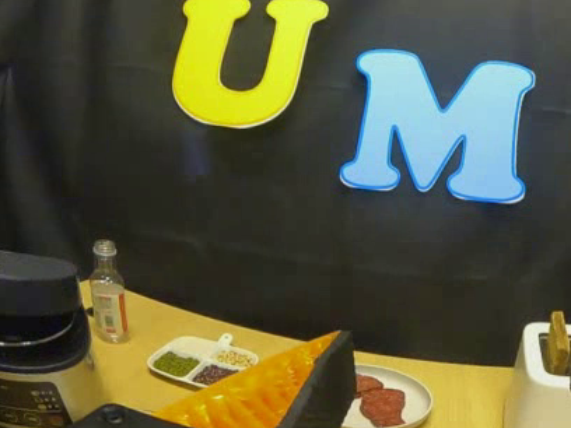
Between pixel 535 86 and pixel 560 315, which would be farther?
pixel 535 86

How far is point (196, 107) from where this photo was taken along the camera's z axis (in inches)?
36.55

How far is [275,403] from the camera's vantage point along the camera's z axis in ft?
0.360

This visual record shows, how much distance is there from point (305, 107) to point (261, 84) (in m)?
0.109

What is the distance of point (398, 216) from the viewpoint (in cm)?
85.5

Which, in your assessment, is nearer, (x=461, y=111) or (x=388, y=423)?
(x=388, y=423)

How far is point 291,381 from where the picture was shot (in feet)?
0.402

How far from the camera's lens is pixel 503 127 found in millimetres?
781

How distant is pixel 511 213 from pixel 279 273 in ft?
1.614

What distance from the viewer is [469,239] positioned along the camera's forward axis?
824 millimetres

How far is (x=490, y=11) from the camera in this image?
2.547 feet

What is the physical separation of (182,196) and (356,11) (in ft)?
1.875

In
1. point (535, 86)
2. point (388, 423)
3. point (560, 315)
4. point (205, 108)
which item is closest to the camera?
point (560, 315)

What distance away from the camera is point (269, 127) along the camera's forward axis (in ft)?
2.965

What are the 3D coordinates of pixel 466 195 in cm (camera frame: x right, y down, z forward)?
(34.7, -3.8, 81.4)

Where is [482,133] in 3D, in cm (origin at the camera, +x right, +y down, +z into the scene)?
(37.6, -17.6, 79.3)

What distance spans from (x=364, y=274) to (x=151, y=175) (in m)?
0.517

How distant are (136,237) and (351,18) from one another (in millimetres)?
717

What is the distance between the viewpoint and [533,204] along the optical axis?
2.575ft

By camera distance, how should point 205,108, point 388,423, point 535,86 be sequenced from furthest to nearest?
point 205,108, point 535,86, point 388,423

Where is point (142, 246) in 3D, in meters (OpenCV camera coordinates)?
(-0.339, 0.092, 1.005)

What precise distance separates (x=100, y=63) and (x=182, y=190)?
16.55 inches

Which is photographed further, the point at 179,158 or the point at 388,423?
the point at 179,158
